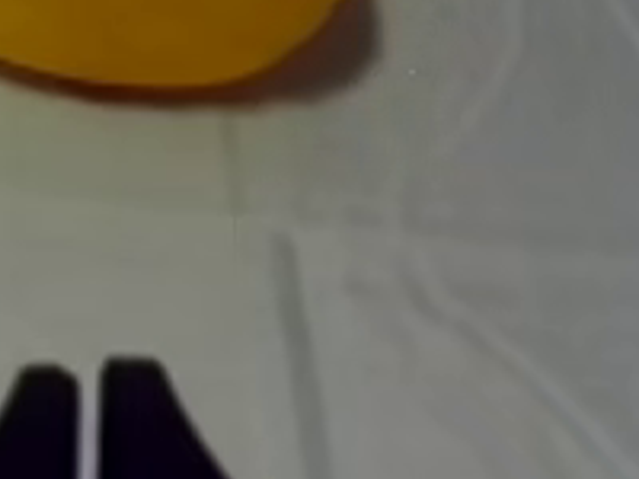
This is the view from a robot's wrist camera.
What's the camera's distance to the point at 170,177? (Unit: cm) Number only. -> 35.5
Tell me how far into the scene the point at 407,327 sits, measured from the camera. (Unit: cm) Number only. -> 34.9
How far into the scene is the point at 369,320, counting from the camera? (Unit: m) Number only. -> 0.346
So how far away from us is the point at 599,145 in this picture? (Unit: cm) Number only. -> 42.9
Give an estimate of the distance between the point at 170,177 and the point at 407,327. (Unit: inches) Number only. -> 3.1
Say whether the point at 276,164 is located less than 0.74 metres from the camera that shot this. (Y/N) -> Y.
